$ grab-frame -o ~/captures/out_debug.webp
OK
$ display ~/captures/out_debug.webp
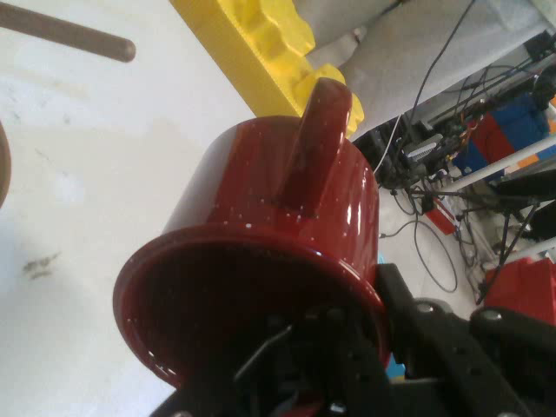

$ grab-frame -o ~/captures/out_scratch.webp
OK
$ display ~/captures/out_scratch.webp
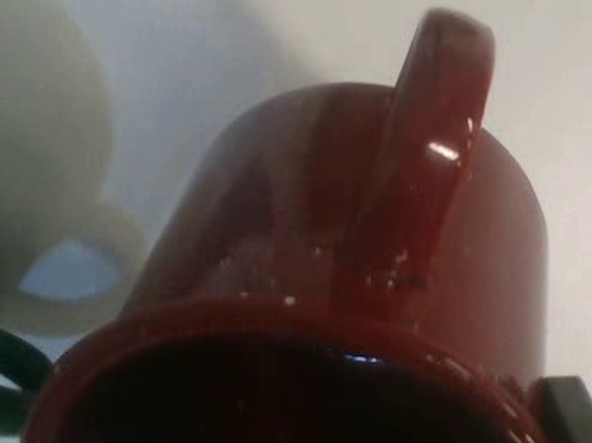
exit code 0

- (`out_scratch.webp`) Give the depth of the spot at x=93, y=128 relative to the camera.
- 31.3 centimetres
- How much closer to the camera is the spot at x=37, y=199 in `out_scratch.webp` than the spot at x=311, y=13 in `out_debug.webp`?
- 66.4 centimetres
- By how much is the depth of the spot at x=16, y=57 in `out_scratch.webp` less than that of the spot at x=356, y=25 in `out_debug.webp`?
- 69.1 centimetres
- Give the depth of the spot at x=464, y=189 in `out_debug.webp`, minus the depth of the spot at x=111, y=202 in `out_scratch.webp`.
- 237.4 centimetres
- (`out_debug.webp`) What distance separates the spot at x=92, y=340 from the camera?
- 33.0 centimetres
